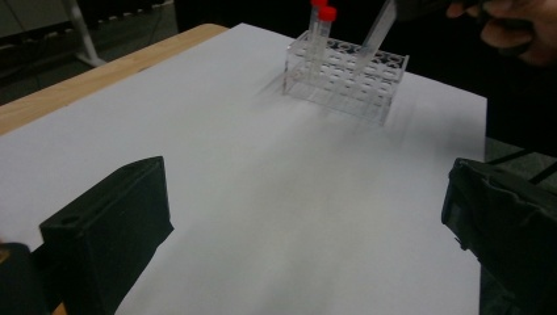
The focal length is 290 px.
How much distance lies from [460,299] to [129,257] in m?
0.259

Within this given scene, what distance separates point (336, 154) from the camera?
1.134 feet

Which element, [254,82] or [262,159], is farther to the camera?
[254,82]

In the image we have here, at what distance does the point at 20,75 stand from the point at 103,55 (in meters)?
0.409

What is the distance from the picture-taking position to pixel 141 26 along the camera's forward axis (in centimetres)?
204.0

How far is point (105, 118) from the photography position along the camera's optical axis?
35.5cm

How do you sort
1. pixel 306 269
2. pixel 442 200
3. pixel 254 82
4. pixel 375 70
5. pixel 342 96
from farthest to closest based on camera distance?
pixel 254 82 → pixel 342 96 → pixel 375 70 → pixel 442 200 → pixel 306 269

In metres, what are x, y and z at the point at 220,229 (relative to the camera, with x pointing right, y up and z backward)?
(-0.052, -0.065, -0.258)

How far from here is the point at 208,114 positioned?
1.245 feet

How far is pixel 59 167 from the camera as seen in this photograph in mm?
293

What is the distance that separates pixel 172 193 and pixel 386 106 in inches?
11.28

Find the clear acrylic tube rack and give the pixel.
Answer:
(344, 72)

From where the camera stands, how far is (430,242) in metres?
0.266

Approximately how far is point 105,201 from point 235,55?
489mm

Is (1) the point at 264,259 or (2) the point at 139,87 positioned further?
(2) the point at 139,87

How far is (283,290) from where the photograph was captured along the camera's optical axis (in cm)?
22.3

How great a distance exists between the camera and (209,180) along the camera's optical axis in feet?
0.980

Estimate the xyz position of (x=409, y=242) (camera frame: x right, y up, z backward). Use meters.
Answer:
(0.123, -0.079, -0.264)
